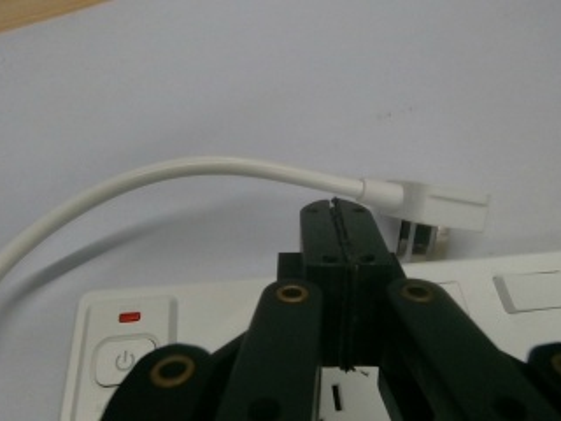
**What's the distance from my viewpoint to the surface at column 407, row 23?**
approx. 10.2 inches

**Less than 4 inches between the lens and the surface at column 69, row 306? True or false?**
false

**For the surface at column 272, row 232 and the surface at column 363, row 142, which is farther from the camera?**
the surface at column 363, row 142

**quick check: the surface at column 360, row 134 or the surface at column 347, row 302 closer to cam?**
the surface at column 347, row 302

